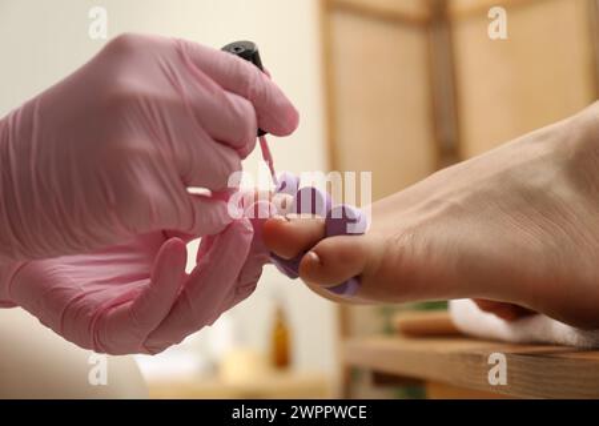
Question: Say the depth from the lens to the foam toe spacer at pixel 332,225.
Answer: Approximately 16.0 inches.

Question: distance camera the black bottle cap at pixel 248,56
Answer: Approximately 15.7 inches.

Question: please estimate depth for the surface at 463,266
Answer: Approximately 16.1 inches.

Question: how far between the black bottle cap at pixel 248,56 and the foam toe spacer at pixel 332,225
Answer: Approximately 2.9 inches.

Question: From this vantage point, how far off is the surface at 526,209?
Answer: Approximately 16.7 inches.

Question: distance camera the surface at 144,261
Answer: Approximately 17.9 inches.

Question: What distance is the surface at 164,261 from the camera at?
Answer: Approximately 15.9 inches.

